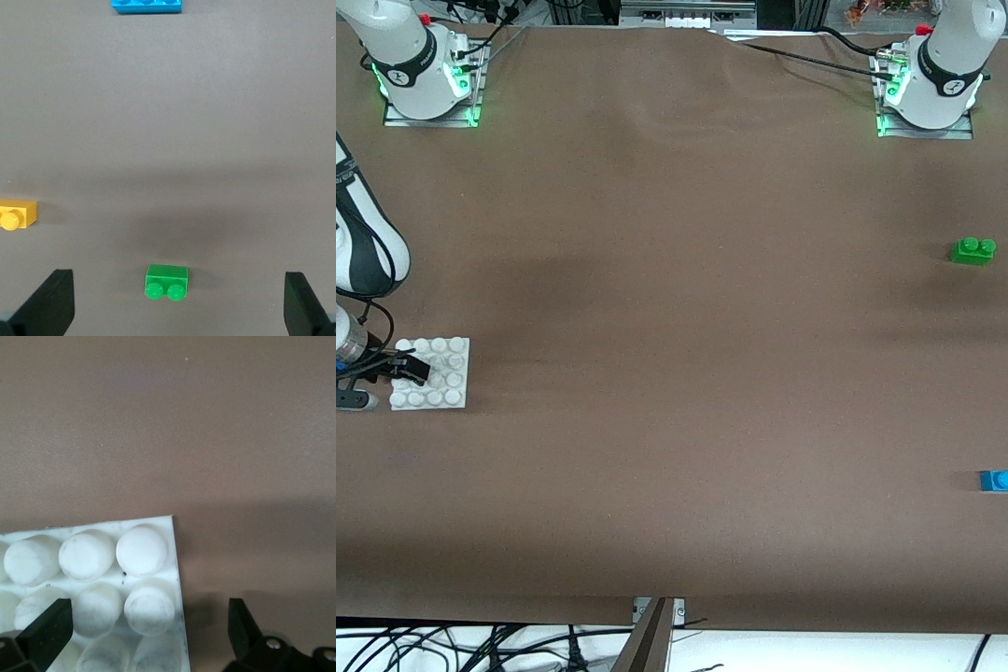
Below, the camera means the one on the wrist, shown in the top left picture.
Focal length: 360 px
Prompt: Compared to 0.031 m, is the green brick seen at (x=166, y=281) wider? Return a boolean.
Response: true

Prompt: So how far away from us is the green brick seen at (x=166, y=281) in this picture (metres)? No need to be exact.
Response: 0.53 m

